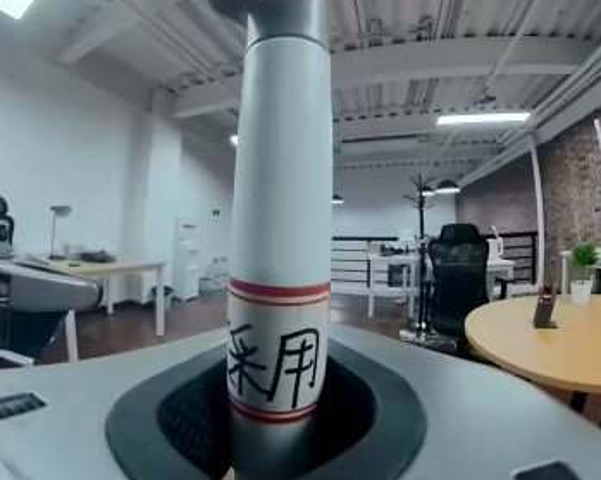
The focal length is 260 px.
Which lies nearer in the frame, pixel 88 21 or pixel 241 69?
pixel 88 21

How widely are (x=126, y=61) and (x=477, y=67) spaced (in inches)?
170.96

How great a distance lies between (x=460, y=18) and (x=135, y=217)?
4701 millimetres

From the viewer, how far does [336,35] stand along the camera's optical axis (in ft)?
7.508

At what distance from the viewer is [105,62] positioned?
233.4cm

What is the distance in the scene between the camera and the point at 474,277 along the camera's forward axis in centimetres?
220.7

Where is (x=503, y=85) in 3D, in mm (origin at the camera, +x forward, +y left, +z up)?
(3035, -3203, 2158)

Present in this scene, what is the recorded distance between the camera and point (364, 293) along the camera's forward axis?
16.838 feet

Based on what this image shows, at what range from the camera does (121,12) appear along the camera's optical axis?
136.8cm

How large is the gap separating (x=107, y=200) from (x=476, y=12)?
485.5 cm

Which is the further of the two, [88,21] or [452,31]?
[452,31]

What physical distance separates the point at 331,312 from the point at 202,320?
188.8 centimetres

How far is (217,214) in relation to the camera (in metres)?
5.457

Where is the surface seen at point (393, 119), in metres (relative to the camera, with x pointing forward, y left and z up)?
(4.543, -1.840, 2.235)

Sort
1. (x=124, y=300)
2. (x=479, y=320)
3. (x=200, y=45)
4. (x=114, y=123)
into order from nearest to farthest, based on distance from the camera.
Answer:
1. (x=479, y=320)
2. (x=200, y=45)
3. (x=114, y=123)
4. (x=124, y=300)

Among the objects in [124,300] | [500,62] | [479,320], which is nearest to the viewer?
[479,320]

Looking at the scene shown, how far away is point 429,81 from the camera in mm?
3190

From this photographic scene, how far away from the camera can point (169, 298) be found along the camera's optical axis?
384.2cm

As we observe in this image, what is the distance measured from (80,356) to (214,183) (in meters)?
4.104

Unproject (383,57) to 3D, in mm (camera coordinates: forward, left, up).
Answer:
(2441, -997, 2003)

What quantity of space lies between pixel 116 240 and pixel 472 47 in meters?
5.040

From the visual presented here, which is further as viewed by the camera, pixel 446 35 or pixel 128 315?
pixel 128 315

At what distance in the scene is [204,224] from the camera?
5.022 metres
